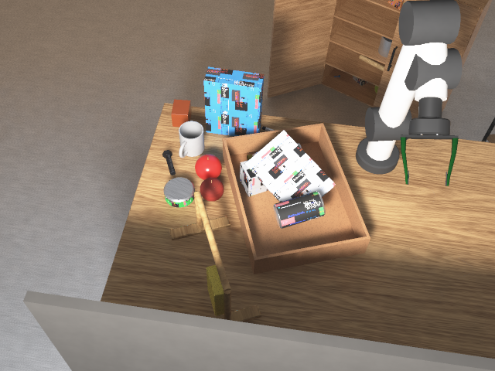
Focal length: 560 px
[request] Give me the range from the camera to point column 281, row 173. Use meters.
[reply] 1.49 m.
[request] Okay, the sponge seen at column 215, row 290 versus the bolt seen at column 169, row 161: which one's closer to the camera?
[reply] The sponge.
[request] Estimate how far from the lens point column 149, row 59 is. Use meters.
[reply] 3.13 m.
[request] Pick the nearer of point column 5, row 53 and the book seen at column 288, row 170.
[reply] The book seen at column 288, row 170.
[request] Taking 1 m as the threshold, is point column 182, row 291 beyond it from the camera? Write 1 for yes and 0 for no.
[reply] 1
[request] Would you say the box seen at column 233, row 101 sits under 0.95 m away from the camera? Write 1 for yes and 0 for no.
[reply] 0
